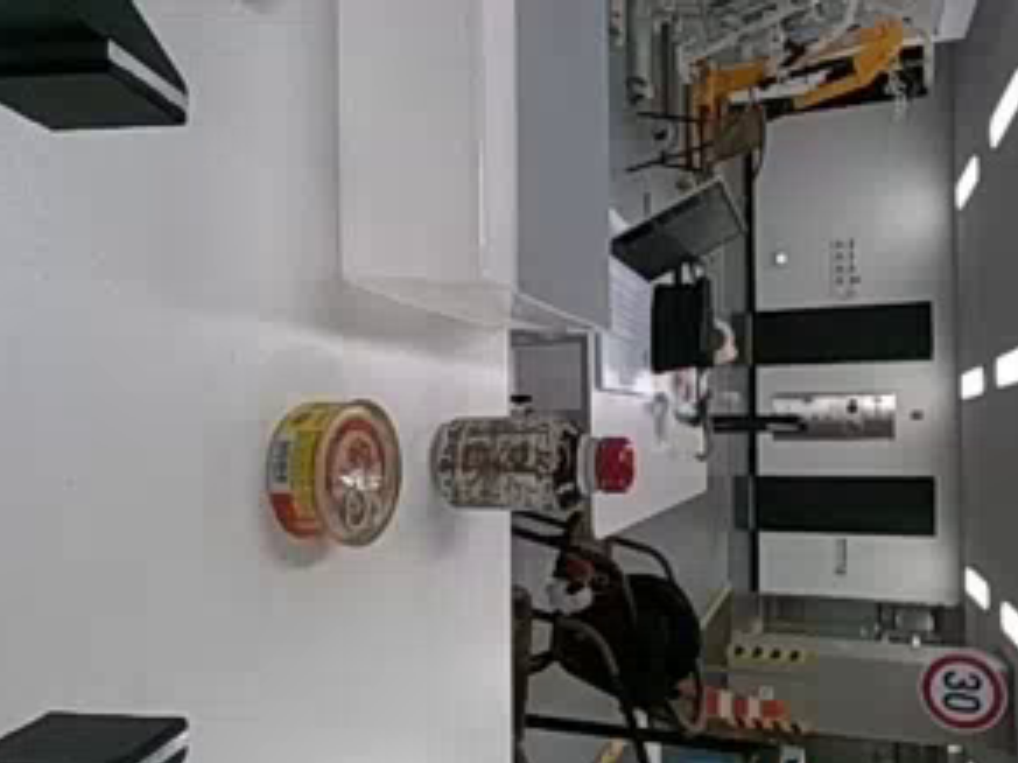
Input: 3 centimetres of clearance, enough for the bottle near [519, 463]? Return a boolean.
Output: false
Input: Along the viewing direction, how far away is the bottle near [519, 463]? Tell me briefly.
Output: Relative to the camera, the bottle near [519, 463] sits at a depth of 50.9 centimetres.
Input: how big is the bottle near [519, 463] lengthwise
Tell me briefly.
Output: The maximum extent of the bottle near [519, 463] is roughly 13.5 centimetres.
